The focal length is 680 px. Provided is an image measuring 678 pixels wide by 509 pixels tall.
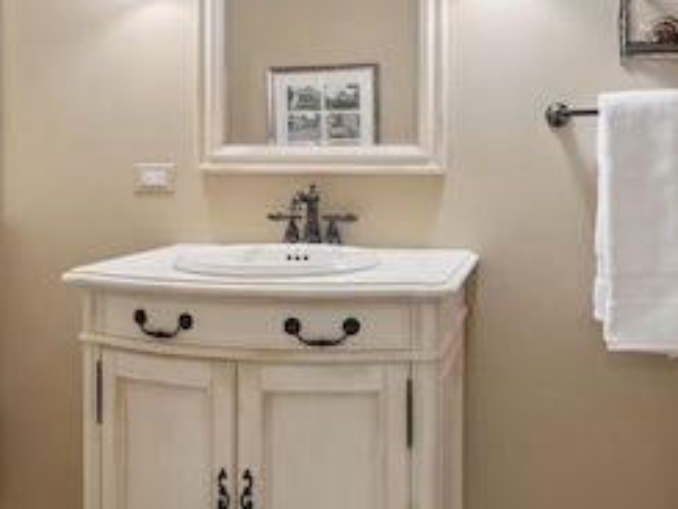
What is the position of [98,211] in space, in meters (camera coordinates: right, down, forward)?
(-0.67, -0.14, 2.00)

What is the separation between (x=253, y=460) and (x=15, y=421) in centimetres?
107

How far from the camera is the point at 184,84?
1.87 metres

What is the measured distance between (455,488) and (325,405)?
1.67ft

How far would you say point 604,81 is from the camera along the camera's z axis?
1.56 m

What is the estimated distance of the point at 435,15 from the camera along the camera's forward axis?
5.36ft

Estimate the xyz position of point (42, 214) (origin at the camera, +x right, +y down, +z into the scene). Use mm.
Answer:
(-836, -135, 2042)

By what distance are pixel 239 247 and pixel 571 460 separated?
99cm

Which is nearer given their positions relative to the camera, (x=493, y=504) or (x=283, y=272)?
(x=283, y=272)

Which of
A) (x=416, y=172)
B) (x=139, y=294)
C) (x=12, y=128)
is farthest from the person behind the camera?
(x=12, y=128)

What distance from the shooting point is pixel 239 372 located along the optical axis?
54.8 inches

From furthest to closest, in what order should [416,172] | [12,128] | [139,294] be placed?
[12,128] > [416,172] > [139,294]

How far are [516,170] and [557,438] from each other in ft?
2.21

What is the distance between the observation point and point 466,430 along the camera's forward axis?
1774mm

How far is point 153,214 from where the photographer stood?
1955 mm

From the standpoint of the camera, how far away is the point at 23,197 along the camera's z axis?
205 centimetres

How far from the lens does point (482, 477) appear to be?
1.79 metres

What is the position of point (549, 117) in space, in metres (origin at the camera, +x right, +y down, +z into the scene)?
(0.52, -0.34, 1.59)

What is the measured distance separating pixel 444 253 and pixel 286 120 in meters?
0.55

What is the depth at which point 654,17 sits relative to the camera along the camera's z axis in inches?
59.3

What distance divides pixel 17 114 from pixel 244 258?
86 centimetres

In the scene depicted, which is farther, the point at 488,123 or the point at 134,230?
the point at 134,230
